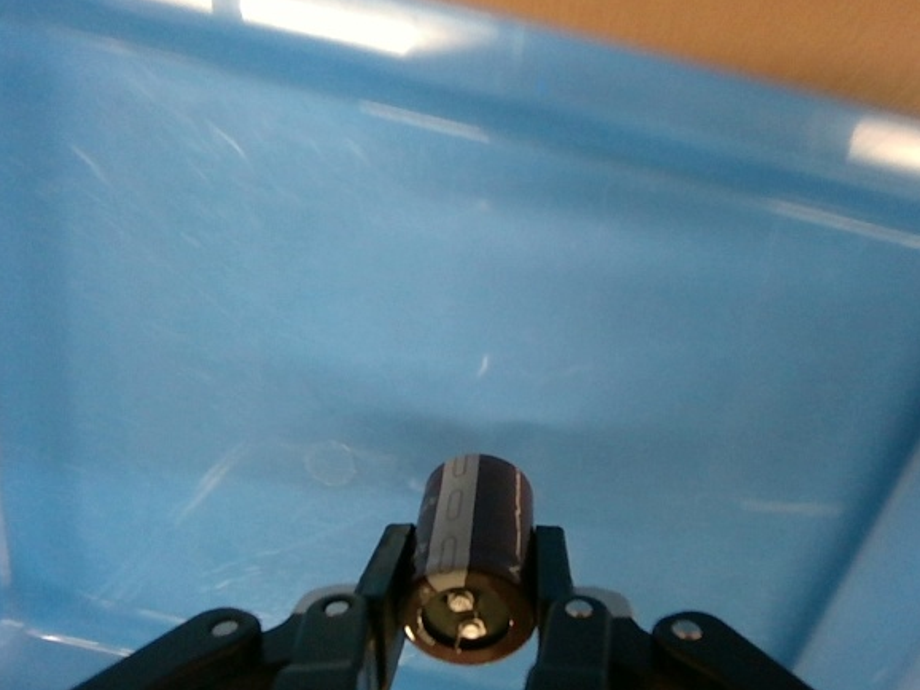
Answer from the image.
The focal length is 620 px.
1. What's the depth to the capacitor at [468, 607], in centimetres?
13.1 centimeters
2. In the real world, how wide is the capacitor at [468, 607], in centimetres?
2.5 centimeters
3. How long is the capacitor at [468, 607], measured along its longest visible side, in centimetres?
5.0 centimeters
